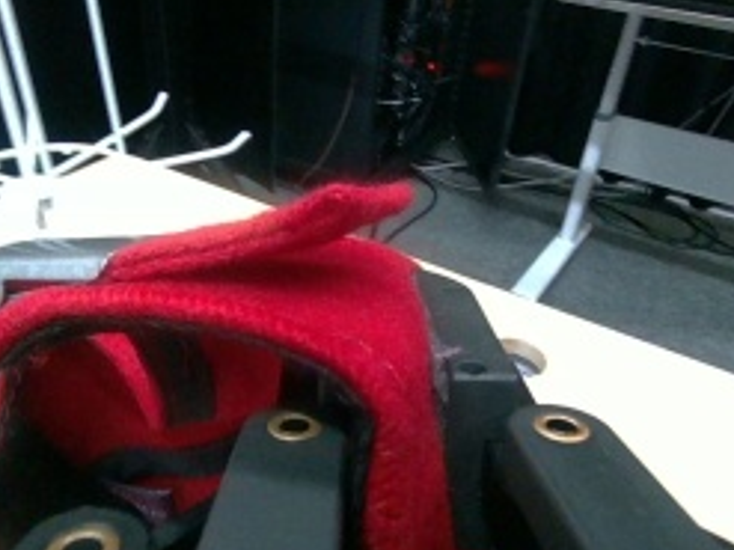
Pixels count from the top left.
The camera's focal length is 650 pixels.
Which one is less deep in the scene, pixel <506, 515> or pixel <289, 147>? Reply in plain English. Pixel <506, 515>, I think.
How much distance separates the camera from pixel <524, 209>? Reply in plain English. The camera is 2.06 metres from pixel <524, 209>.
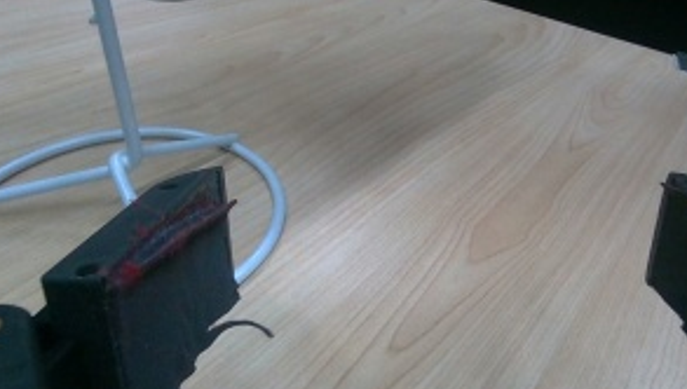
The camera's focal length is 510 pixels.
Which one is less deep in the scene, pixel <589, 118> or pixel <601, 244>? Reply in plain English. Pixel <601, 244>, I think.
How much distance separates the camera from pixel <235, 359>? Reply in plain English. The camera is 0.18 metres from pixel <235, 359>.
